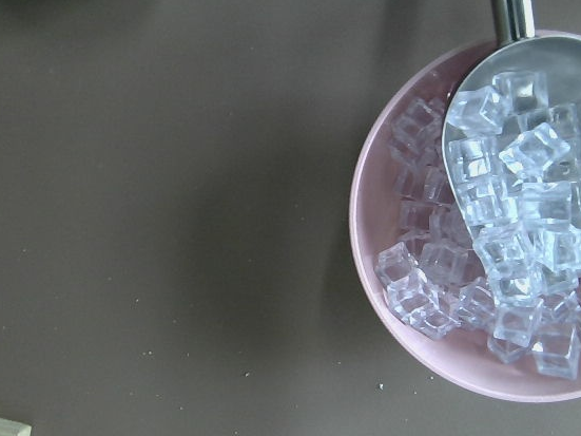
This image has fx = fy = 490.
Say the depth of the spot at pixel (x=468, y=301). 29.8 cm
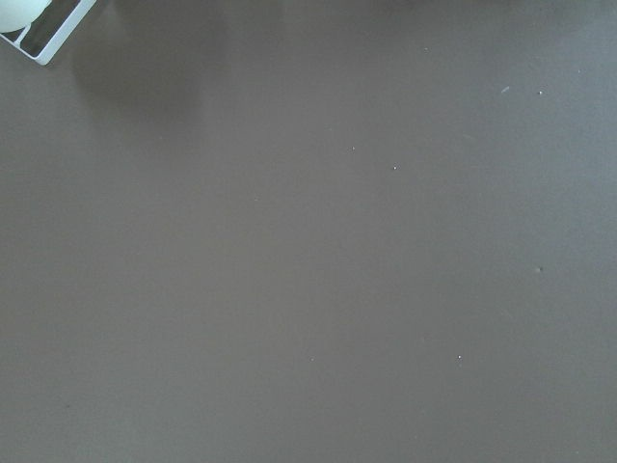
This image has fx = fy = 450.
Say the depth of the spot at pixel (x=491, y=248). 41.0 cm
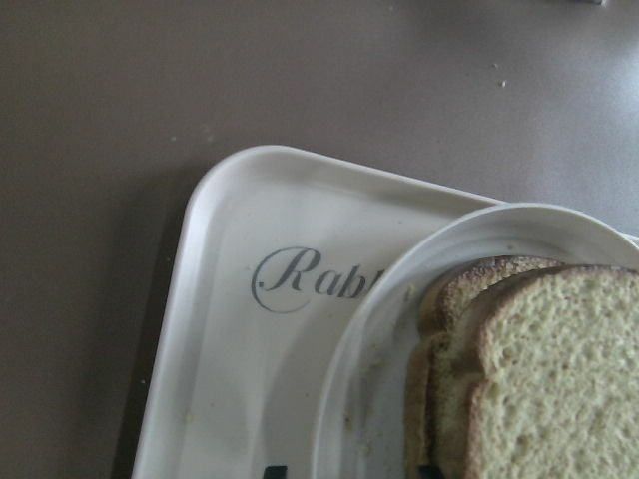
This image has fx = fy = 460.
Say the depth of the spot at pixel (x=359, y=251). 19.3 cm
